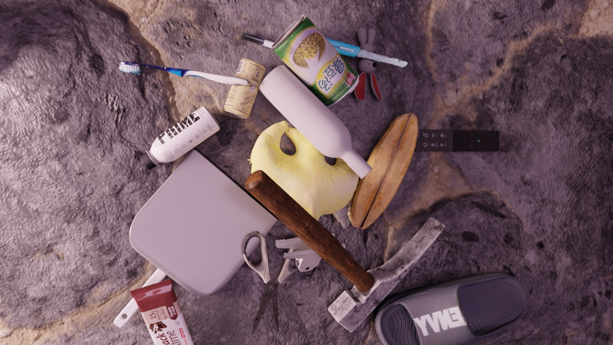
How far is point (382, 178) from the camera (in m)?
0.659
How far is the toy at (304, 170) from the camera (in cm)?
64.6
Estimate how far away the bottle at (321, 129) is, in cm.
62.7
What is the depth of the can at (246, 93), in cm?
63.8
